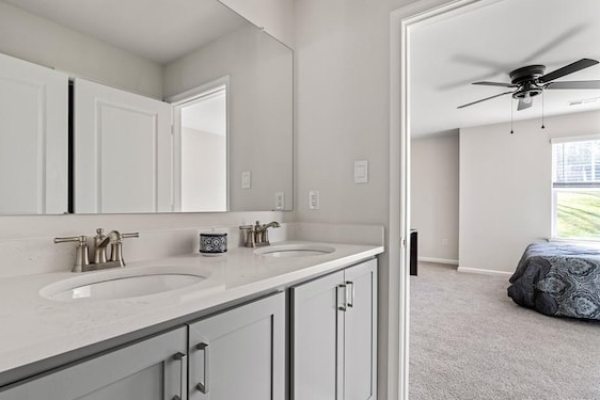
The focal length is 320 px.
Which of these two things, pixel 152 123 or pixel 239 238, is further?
pixel 239 238

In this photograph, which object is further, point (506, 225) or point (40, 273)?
point (506, 225)

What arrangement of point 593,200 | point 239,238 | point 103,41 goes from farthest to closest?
point 593,200 > point 239,238 > point 103,41

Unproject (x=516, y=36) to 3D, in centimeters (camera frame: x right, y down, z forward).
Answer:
(161, -122, 246)

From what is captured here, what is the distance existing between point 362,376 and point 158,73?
1605mm

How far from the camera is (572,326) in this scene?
2928 mm

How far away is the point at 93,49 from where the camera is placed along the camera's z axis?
3.63 ft

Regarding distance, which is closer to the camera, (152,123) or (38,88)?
(38,88)

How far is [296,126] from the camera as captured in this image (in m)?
1.99

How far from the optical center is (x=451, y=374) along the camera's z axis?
203 cm

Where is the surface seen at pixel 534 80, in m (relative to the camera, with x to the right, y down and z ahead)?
(2.10, -1.08, 2.98)

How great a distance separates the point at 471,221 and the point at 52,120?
5659mm

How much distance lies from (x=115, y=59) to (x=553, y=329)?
374 cm

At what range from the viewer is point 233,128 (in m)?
1.68

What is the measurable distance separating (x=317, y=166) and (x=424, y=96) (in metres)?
2.49

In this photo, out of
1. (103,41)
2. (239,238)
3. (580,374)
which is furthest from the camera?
(580,374)

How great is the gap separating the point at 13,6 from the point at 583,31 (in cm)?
330

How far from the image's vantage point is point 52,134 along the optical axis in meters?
0.97

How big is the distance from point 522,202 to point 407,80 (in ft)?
14.3

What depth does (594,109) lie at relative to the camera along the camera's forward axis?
14.3ft

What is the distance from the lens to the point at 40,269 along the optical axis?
3.04ft

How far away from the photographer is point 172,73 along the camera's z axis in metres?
1.35

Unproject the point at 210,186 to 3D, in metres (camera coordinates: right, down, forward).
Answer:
(-0.43, -0.07, 1.52)
